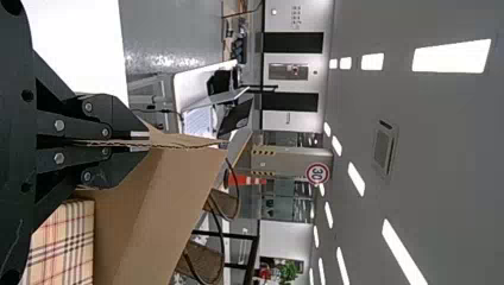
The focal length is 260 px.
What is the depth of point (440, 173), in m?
2.589
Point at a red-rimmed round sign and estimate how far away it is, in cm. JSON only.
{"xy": [317, 170], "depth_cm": 522.5}
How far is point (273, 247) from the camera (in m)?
12.091
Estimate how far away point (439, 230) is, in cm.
257.0
